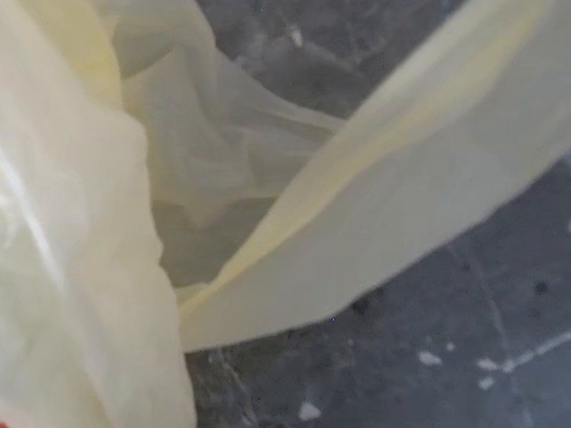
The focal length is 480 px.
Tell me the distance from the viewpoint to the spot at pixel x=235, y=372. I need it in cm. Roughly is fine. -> 11 cm
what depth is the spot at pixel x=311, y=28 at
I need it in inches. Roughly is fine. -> 4 in
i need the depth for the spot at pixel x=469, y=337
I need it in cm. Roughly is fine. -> 11 cm
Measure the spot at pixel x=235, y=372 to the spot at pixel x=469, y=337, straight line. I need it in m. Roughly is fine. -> 0.05 m
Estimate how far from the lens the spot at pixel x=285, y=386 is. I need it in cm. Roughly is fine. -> 11 cm
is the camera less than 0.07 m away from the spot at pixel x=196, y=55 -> no
